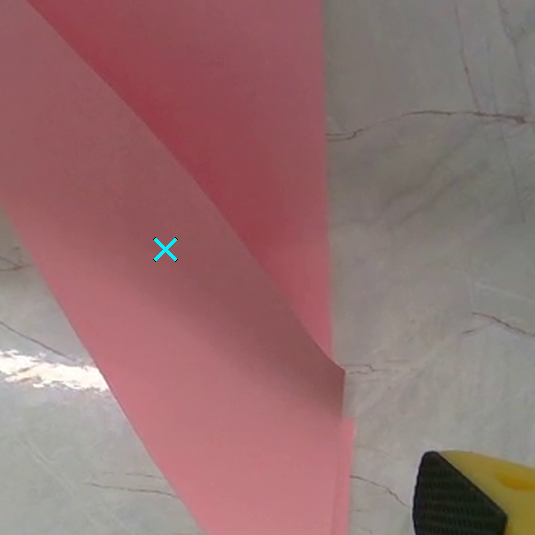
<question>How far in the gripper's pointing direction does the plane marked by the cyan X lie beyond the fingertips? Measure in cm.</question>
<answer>4.6 cm</answer>
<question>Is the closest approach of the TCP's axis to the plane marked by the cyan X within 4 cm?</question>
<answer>yes</answer>
